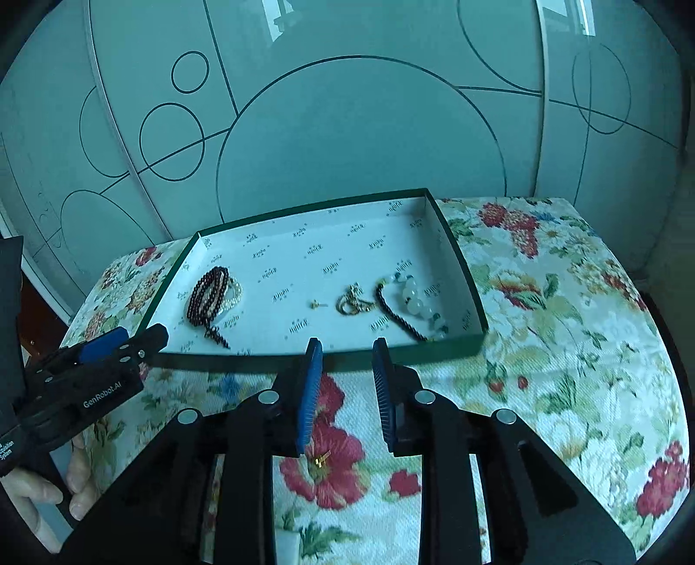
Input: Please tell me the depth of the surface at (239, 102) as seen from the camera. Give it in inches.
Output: 11.9 inches
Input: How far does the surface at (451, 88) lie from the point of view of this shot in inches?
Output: 10.9 inches
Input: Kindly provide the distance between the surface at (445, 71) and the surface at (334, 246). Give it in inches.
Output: 11.3 inches
